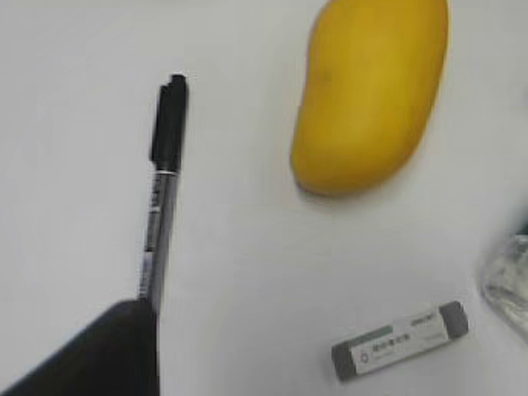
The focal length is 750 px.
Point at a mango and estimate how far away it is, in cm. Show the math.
Pixel: (378, 48)
Endpoints: (308, 70), (435, 91)
Span in the image = sqrt((435 - 308)^2 + (91 - 70)^2) = 129 px
Physical span ≈ 5.7 cm
Distance = focal length * physical span / span in the image = 750 * 5.7 / 129 = 33.1 cm
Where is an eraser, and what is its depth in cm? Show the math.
Pixel: (409, 336)
Endpoints: (335, 364), (465, 315)
Span in the image = sqrt((465 - 335)^2 + (364 - 315)^2) = 139 px
Physical span ≈ 6.4 cm
Distance = focal length * physical span / span in the image = 750 * 6.4 / 139 = 34.5 cm
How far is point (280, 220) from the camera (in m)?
0.360
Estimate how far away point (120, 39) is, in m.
0.383
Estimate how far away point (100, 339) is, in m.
0.101
